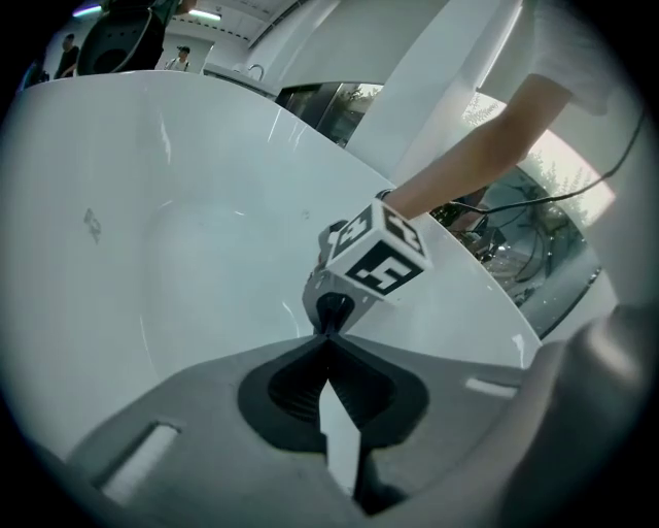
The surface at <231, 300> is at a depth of 0.377 metres.
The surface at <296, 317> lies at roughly 0.396 metres from the camera.
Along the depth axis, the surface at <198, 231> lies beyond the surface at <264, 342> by 0.122 metres.
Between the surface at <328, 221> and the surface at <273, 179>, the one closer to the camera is the surface at <328, 221>.
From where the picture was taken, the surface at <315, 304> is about 0.207 metres away.
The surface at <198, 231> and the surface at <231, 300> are 0.315 metres apart.
